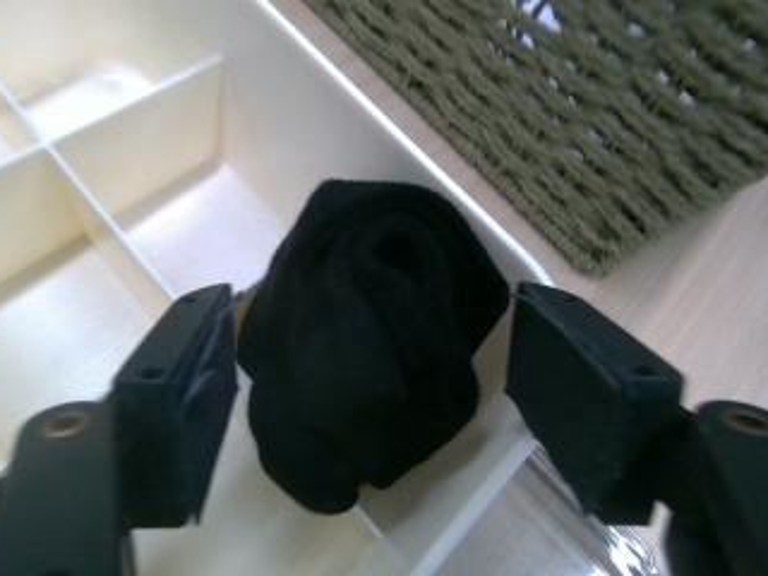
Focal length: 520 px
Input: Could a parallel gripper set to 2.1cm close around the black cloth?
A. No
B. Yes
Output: A
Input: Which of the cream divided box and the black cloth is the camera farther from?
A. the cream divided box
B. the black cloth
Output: A
